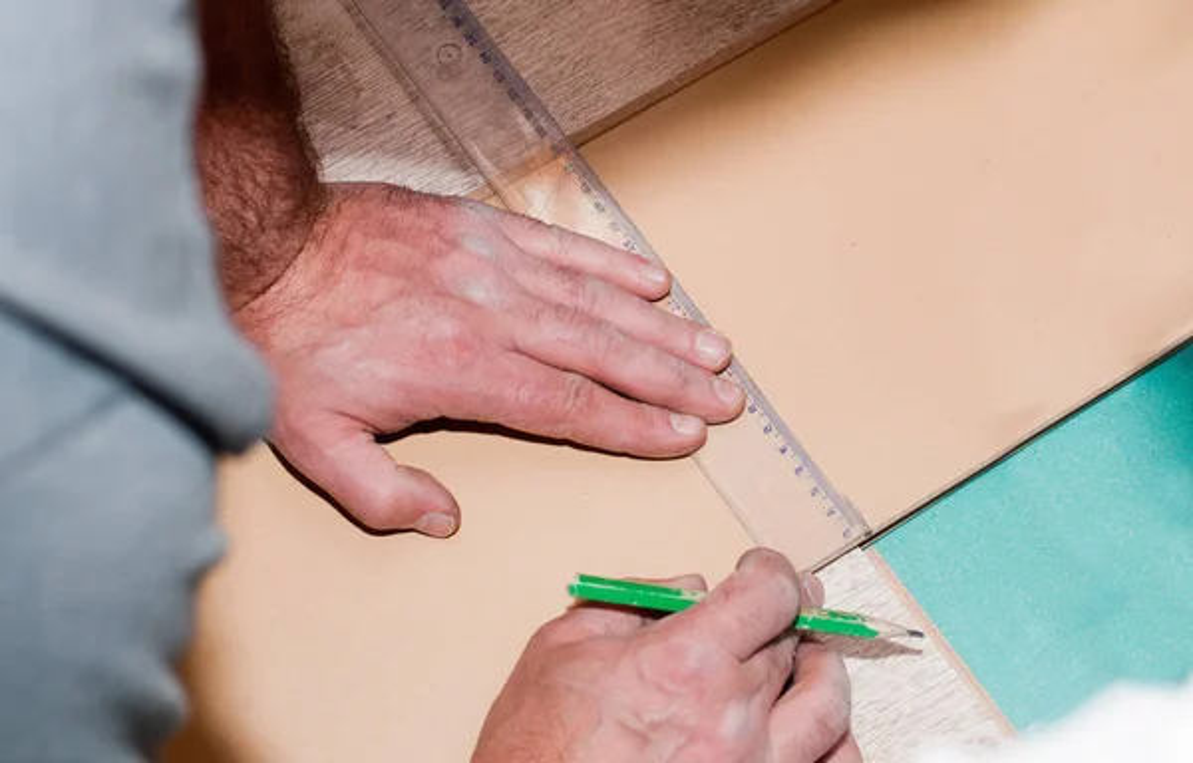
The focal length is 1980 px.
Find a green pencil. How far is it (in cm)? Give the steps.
Position in the image: (686, 599)
Edge pixels: (567, 587), (921, 634)
Size in the image = sqrt((921 - 567)^2 + (634 - 587)^2) = 357 px
True size ≈ 13.5 cm
Depth = focal length * true size / size in the image = 1980 * 13.5 / 357 = 74.9 cm
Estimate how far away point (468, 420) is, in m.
0.809
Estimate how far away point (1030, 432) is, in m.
0.806
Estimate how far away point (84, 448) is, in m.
0.485
